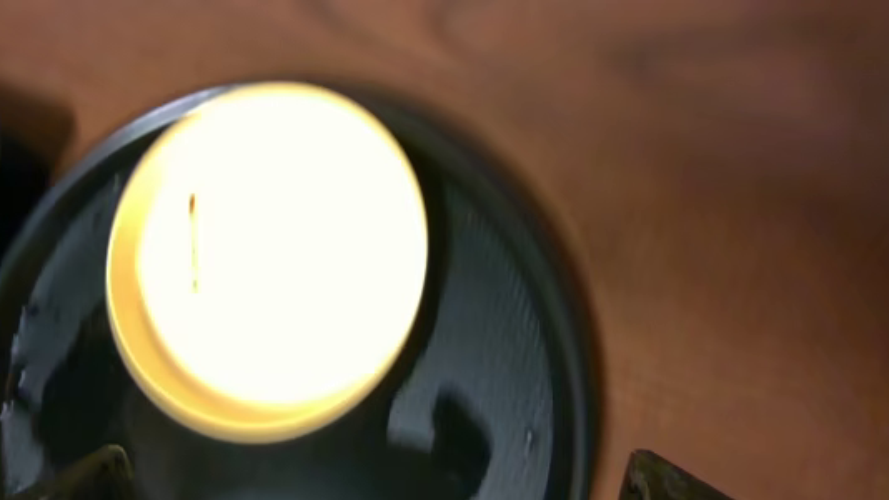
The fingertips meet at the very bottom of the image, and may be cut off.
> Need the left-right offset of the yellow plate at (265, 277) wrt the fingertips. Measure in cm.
It comes to 6.0 cm left.
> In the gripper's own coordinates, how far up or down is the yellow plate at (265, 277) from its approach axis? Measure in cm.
It's 4.5 cm down.
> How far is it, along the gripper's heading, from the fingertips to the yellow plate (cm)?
21.0 cm in the pointing direction.
